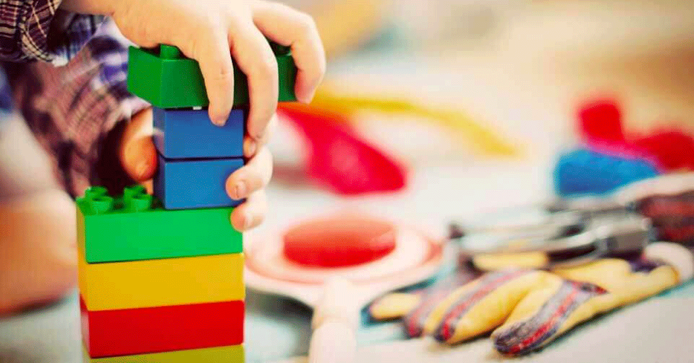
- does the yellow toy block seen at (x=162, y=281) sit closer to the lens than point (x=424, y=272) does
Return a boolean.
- true
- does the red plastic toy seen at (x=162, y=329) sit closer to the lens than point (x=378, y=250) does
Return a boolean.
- true
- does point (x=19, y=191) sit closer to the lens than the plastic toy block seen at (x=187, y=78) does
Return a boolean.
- false
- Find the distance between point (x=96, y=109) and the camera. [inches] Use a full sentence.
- Point (x=96, y=109) sits 25.4 in from the camera.
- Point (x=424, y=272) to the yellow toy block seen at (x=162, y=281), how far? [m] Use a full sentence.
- Measured point to point, point (x=424, y=272) and the yellow toy block seen at (x=162, y=281) are 0.162 m apart.
